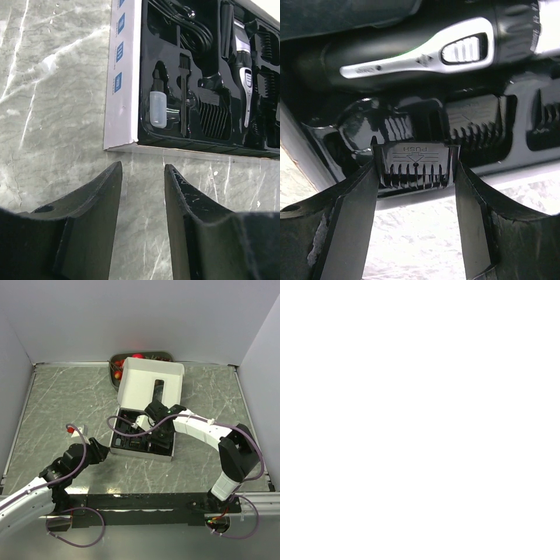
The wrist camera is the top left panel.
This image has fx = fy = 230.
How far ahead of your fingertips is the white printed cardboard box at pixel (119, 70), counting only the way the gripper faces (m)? About 0.100 m, forward only.
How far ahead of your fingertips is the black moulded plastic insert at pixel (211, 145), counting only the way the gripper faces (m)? About 0.057 m, forward only.
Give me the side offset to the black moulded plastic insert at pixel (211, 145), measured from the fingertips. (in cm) Roughly 6.3 cm right for the black moulded plastic insert at pixel (211, 145).
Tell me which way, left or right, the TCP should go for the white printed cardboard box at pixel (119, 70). Left.
